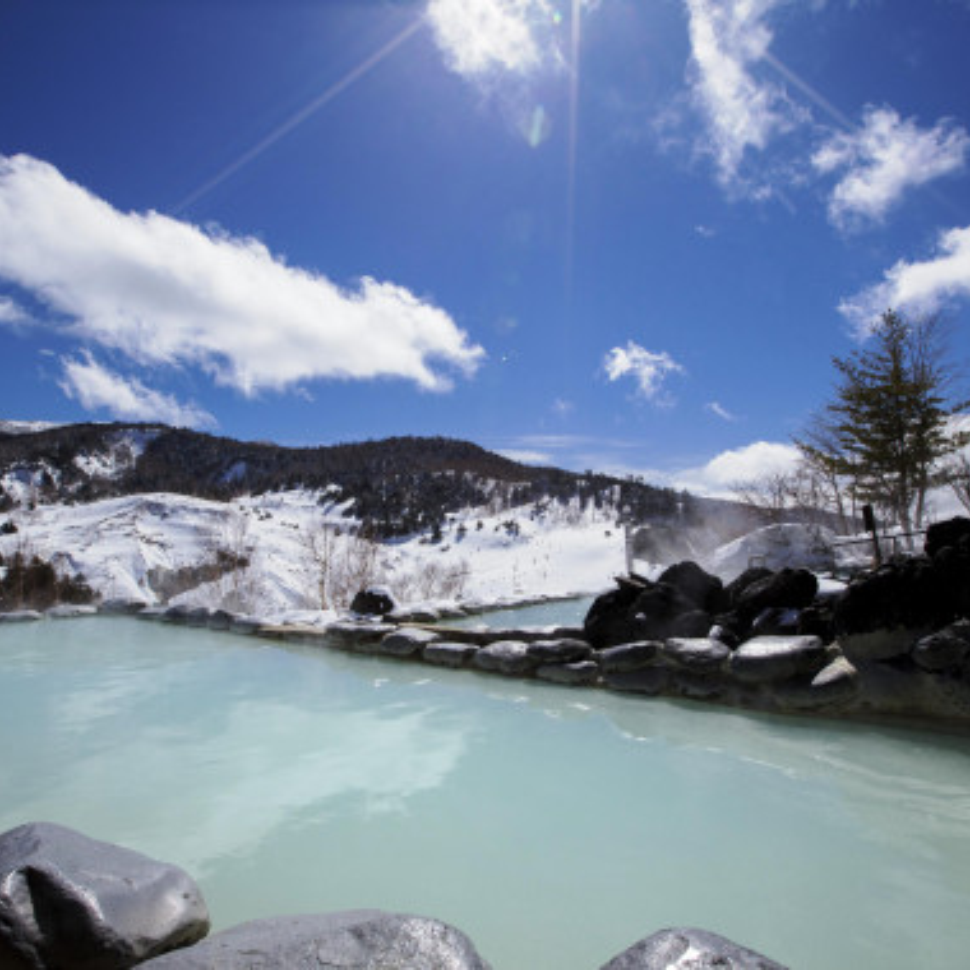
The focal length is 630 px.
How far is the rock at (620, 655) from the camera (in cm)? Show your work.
Edge pixels: (596, 661), (652, 653)
Actual size ≈ 42.1 cm
Size in pixels = √((652 - 596)² + (661 - 653)²) = 57 px
Distance = focal length · actual size / size in pixels = 630 · 42.1 / 57 = 465.3 cm
